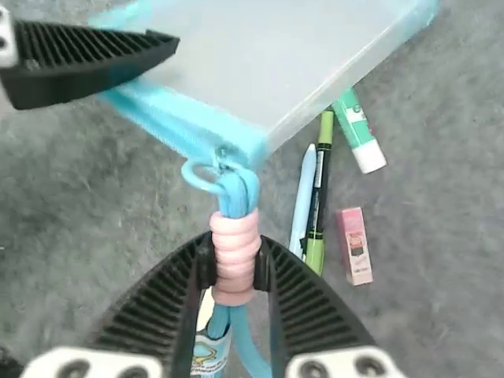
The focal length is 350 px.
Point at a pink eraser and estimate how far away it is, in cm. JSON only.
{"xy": [354, 245], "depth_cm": 27.3}
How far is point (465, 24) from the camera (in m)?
0.308
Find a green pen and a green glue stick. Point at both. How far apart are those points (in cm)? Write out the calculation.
Green pen: pixel (320, 198), depth ≈ 27.5 cm
Green glue stick: pixel (358, 134), depth ≈ 27.1 cm
Difference across the image ≈ 5.7 cm
Depth difference = 27.5 - 27.1 = 0.4 cm
Distance = sqrt(difference across the image^2 + depth difference^2) = sqrt(5.7^2 + 0.4^2) = 5.7 cm
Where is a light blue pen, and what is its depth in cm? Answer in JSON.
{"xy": [302, 201], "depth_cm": 27.4}
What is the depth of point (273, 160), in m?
0.278
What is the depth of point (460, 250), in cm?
30.1
